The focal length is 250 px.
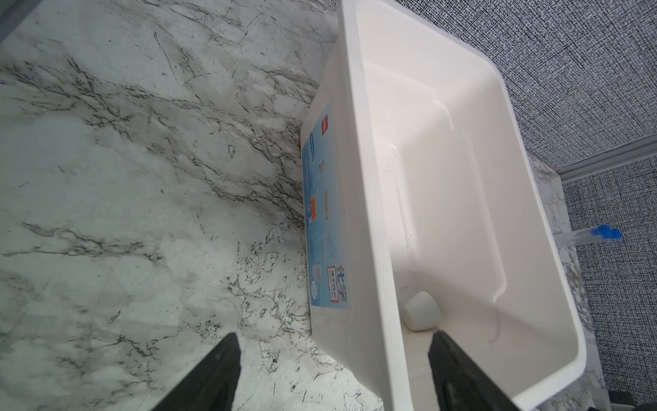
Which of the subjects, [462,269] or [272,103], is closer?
[462,269]

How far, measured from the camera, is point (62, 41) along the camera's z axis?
9.96 inches

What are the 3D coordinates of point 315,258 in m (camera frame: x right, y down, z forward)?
(-0.014, 0.054, 0.269)

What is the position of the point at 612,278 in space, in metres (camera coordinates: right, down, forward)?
(0.760, 0.183, 0.634)

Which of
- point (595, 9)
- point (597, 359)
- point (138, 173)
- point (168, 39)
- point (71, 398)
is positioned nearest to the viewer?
point (71, 398)

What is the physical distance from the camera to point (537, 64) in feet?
1.757

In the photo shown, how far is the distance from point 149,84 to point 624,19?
0.789 metres

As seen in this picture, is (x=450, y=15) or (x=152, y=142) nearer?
(x=152, y=142)

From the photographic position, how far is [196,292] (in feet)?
0.806

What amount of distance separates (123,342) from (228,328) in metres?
0.083

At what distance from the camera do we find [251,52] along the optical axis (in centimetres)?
35.2

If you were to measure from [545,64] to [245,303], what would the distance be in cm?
74.1

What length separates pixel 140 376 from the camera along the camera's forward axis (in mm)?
211

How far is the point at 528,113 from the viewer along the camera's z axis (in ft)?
2.102

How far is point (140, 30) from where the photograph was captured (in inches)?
11.41

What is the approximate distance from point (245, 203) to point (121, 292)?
13.3 centimetres

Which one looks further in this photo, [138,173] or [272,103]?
[272,103]

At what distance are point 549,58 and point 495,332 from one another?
1.892 ft

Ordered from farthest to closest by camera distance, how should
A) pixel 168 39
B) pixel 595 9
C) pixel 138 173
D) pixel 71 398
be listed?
1. pixel 595 9
2. pixel 168 39
3. pixel 138 173
4. pixel 71 398

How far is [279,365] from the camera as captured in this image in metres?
0.260

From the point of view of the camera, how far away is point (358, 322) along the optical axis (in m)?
0.177

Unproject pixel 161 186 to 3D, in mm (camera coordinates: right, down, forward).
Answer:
(-172, -18, 257)

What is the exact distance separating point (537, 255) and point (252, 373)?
1.035ft
